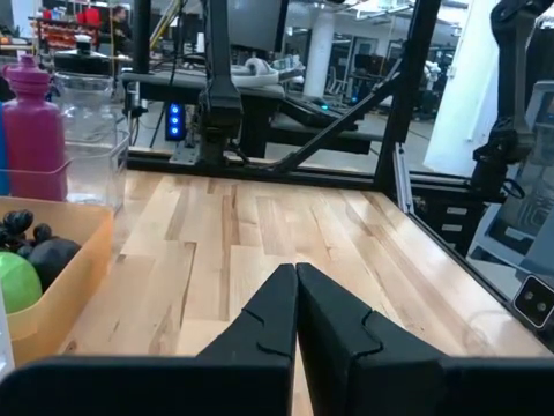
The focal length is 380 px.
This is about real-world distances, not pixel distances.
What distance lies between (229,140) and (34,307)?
1.947ft

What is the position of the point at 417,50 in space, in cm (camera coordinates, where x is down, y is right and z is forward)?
(-29.0, 25.7, 69.7)

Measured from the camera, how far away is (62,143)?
1.521 feet

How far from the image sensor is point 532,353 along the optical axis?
369mm

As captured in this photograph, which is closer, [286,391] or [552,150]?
[286,391]

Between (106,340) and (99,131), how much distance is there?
0.924 feet

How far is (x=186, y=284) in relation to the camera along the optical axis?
0.40 metres

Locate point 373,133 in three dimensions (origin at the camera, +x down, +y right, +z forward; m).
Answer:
(-0.210, 0.270, 1.067)

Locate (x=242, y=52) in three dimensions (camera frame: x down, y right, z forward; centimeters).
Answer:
(-51.2, -11.4, 123.0)

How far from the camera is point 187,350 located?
30.8cm

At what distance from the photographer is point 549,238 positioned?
4.283 feet

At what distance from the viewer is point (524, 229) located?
4.564 feet

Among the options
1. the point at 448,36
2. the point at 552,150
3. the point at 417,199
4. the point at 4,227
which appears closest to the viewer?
the point at 4,227

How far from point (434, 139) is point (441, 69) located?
92.5 centimetres

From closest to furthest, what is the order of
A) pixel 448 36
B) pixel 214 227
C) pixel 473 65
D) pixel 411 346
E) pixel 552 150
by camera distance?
pixel 411 346
pixel 214 227
pixel 552 150
pixel 473 65
pixel 448 36

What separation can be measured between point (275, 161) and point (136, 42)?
0.56 m

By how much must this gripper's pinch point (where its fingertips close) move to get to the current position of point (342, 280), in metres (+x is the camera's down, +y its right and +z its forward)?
(0.066, 0.071, 0.337)

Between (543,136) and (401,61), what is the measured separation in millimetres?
905

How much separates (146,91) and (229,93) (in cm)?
46.2

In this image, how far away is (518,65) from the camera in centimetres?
76.7

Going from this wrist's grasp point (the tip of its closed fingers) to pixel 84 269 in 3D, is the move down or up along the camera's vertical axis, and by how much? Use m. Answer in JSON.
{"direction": "down", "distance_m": 0.034}

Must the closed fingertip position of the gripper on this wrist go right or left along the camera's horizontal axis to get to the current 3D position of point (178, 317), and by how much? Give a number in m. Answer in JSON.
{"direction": "left", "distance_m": 0.098}

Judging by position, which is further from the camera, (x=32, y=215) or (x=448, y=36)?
(x=448, y=36)

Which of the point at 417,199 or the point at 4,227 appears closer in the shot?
the point at 4,227

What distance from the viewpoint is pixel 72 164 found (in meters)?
0.47

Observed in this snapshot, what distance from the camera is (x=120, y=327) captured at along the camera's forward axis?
0.32 m

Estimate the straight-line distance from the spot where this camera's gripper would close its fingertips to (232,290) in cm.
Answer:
30.1
